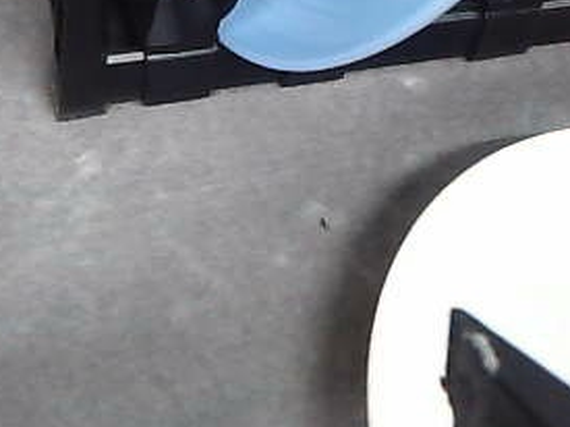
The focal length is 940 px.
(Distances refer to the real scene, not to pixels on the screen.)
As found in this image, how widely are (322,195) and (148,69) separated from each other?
0.073m

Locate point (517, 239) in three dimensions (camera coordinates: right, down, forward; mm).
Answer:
(76, 8, 321)

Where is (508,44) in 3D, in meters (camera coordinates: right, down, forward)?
(0.084, -0.064, 0.358)

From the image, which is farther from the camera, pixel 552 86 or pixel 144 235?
pixel 552 86

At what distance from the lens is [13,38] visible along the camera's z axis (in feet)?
1.052

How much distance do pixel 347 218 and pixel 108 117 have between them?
0.088 m

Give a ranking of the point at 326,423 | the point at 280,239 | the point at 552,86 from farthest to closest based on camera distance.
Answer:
1. the point at 552,86
2. the point at 280,239
3. the point at 326,423

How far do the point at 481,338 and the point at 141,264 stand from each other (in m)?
0.188

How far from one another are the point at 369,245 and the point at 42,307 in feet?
0.357

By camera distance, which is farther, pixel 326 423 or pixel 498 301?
pixel 498 301

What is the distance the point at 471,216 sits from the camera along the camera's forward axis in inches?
12.30

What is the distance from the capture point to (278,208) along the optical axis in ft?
1.040

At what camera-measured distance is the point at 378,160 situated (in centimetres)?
33.4

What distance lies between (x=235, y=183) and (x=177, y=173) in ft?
0.065

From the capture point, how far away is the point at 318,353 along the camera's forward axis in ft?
0.981

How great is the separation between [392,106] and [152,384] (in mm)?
135

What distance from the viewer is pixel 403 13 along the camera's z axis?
0.814 ft

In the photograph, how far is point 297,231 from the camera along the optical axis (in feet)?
1.034

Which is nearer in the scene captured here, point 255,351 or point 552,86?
point 255,351

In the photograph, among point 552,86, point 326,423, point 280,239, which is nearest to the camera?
point 326,423

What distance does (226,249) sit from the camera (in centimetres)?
30.6

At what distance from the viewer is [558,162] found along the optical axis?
32.6 centimetres

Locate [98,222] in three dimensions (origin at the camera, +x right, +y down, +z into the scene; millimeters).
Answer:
(-60, 3, 300)
